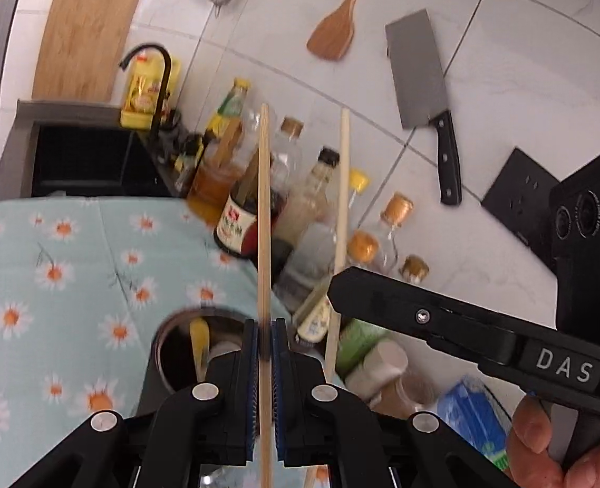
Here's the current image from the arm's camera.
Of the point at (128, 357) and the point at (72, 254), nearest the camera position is the point at (128, 357).
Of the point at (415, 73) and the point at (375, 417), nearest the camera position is the point at (375, 417).
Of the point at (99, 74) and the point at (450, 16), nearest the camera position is the point at (450, 16).
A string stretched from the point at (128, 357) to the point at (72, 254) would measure 7.7 inches.
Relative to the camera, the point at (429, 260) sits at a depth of 16.7 inches.
